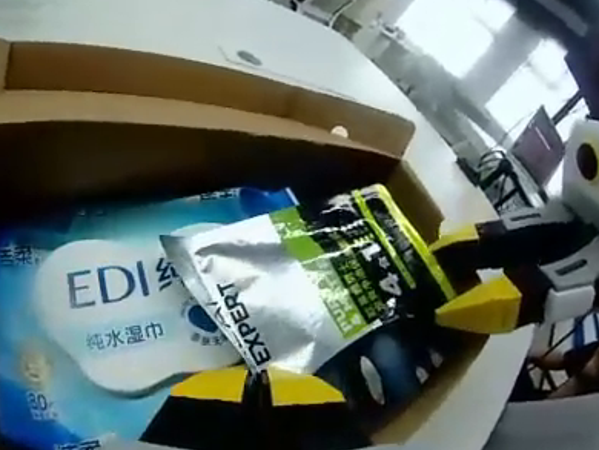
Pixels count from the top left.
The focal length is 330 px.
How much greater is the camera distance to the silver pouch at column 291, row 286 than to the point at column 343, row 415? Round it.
6 cm
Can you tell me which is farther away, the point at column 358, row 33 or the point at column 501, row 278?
the point at column 358, row 33
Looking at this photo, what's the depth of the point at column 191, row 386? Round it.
9 cm
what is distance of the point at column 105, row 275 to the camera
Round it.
12 cm
